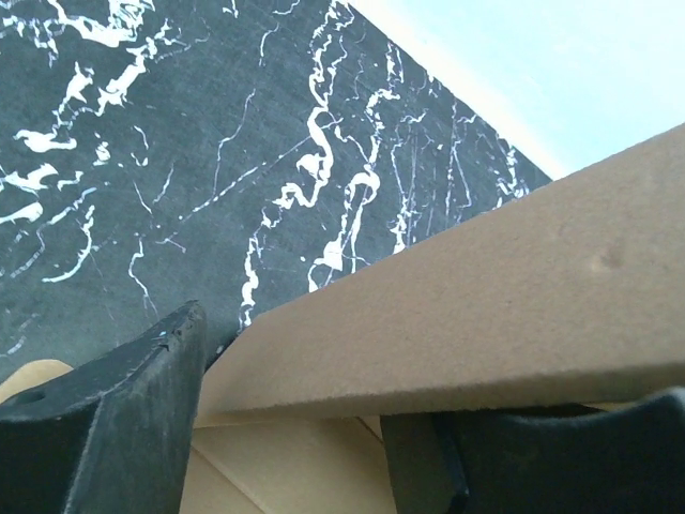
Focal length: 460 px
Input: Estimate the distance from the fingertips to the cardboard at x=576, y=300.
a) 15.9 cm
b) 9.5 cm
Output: b) 9.5 cm
